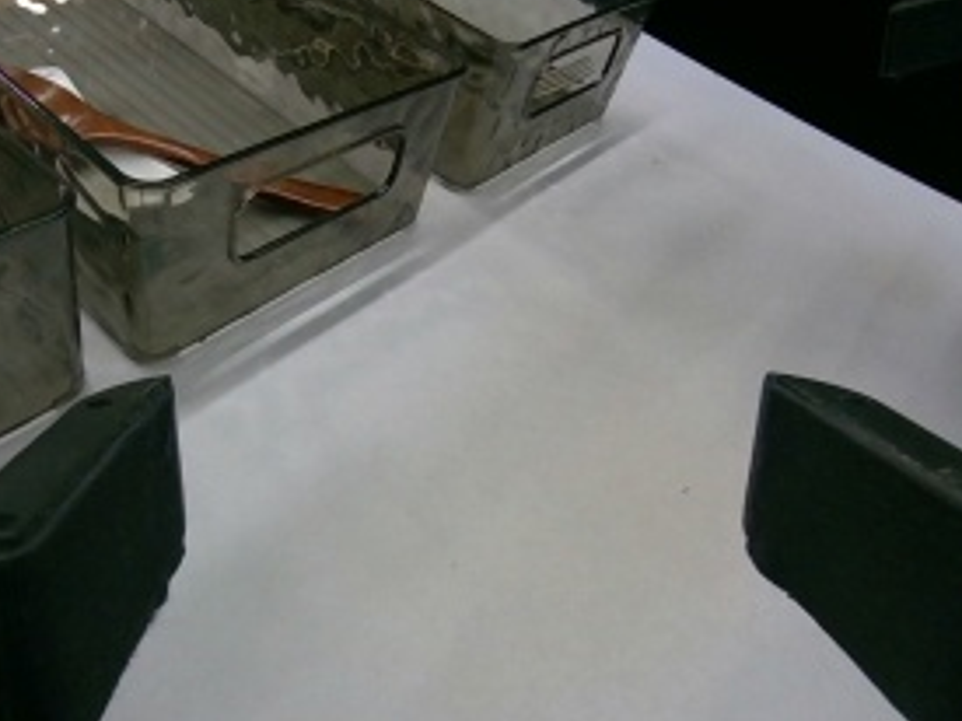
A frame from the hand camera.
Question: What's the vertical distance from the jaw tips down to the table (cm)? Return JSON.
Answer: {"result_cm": 12.5}

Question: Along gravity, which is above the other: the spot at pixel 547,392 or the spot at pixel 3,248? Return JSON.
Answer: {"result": "spot at pixel 3,248"}

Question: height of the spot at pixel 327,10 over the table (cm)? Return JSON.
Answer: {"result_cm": 5.9}

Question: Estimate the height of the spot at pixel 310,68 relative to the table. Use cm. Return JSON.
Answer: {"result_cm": 3.2}

